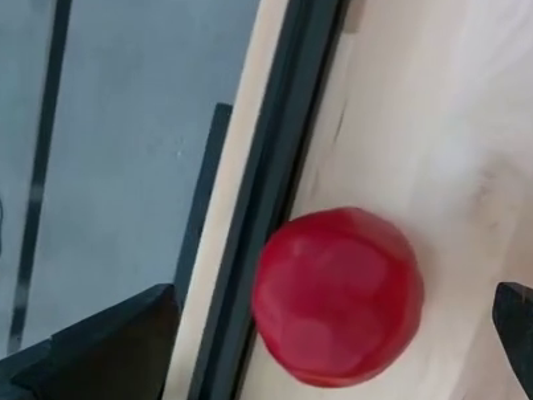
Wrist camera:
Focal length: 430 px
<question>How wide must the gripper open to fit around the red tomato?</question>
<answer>Around 6.0 centimeters across.</answer>
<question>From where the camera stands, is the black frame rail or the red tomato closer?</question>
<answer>The red tomato, by the look of it.</answer>
